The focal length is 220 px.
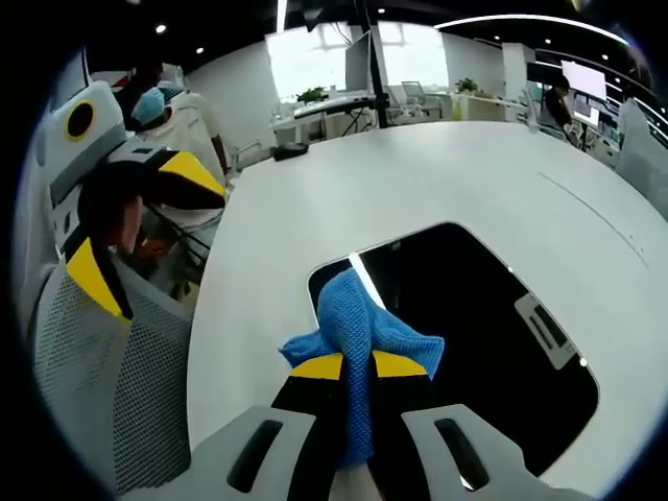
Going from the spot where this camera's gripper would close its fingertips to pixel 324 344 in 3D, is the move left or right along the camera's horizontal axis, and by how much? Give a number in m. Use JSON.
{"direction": "left", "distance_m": 0.025}

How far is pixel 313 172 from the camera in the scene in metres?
0.390

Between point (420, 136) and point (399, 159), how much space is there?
20.3 cm

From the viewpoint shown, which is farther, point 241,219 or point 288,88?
point 288,88

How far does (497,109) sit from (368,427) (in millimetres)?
4299

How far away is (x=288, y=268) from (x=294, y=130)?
7.353 ft

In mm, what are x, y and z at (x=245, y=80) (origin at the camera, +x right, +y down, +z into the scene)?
(-1737, -3027, 2608)

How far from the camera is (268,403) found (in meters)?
0.116

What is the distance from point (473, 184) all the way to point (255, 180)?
0.433 meters

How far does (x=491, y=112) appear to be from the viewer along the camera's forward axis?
8.158 ft

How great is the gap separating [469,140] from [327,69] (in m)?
3.993

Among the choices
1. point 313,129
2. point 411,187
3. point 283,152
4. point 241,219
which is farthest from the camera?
point 313,129

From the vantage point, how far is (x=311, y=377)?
0.080 metres

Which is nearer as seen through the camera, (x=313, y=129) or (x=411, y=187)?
(x=411, y=187)

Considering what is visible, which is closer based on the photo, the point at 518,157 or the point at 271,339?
the point at 271,339

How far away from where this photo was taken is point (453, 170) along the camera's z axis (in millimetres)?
307

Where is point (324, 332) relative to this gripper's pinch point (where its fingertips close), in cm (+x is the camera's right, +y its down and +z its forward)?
(-2.5, -0.9, 0.1)

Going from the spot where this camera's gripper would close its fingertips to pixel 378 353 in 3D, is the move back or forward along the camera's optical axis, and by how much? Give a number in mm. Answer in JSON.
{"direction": "back", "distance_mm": 23}

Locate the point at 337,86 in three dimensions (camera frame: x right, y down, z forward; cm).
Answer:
(-15.5, -304.5, 309.3)

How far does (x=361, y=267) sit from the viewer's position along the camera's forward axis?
0.186 metres

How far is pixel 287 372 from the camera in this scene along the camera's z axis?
133mm

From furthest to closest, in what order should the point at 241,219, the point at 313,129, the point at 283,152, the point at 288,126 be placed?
the point at 313,129
the point at 288,126
the point at 283,152
the point at 241,219

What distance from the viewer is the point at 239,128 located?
3015 millimetres

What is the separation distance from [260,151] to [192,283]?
1.621 m

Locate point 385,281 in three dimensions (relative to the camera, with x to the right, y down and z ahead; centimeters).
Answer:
(3.1, 2.0, 17.1)

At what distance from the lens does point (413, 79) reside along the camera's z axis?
316.6 centimetres

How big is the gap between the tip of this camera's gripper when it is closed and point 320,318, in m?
0.032
